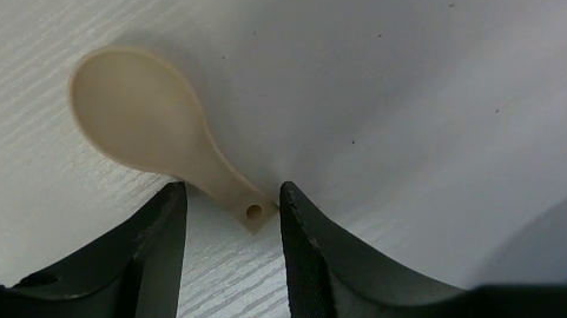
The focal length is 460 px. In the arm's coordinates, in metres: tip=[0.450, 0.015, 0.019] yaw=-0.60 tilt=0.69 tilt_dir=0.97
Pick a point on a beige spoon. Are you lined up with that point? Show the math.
Beige spoon: at (134, 107)
Spot straight below the gripper: (229, 194)
Gap right in the picture ≈ -0.028 m
Gap up in the picture ≈ 0.029 m
Picture right, in the arm's axes = (cos(yaw), sin(yaw)) = (cos(-0.60), sin(-0.60)) = (0.825, -0.565)
Picture up, in the arm's axes = (-sin(yaw), cos(yaw)) = (0.565, 0.825)
Move = gap right × picture right + gap up × picture up = -0.028 × (0.825, -0.565) + 0.029 × (0.565, 0.825) = (-0.007, 0.040) m
Target = tip + move = (0.450, 0.015) + (-0.007, 0.040) = (0.443, 0.055) m
Length of the move = √((-0.007)² + 0.040²) = 0.041 m
Lined up (within 0.02 m)? 0.041 ≥ 0.02, so no
